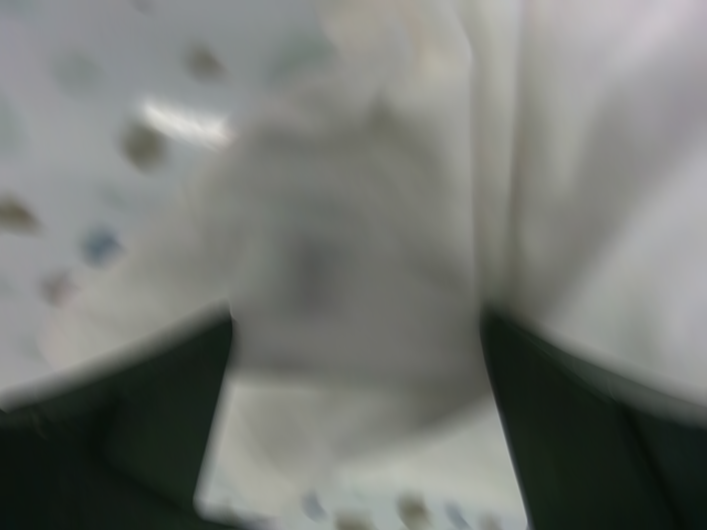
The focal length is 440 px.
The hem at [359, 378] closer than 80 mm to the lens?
no
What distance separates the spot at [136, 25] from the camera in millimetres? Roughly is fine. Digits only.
117
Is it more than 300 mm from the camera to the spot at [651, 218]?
no
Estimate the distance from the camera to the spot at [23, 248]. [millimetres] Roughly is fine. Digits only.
153
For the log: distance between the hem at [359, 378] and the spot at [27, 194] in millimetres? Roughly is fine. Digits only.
130
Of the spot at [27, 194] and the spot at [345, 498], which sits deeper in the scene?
spot at [345, 498]
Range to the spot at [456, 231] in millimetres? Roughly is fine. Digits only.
132
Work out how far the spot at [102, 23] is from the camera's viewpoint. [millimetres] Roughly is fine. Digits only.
118
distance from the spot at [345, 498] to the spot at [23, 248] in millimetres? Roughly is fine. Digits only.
168
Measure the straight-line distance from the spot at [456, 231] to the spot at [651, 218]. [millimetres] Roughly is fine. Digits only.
59
